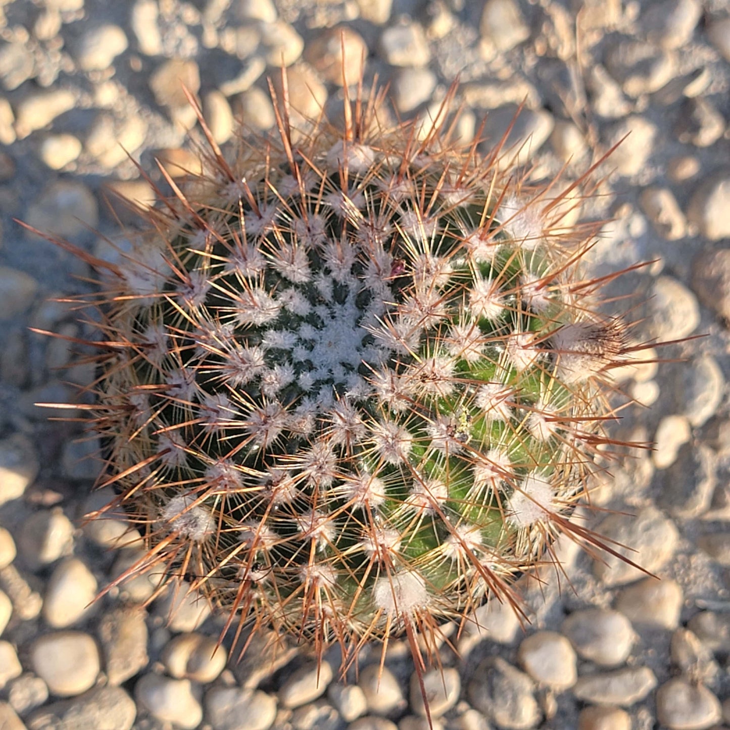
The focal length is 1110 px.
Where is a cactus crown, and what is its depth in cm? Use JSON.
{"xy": [353, 376], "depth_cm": 17.3}
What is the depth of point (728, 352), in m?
0.25
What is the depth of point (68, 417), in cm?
23.0
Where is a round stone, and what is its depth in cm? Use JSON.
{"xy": [600, 635], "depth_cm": 23.4}
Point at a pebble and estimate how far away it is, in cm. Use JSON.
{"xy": [616, 686], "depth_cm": 23.3}
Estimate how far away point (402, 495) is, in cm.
17.4
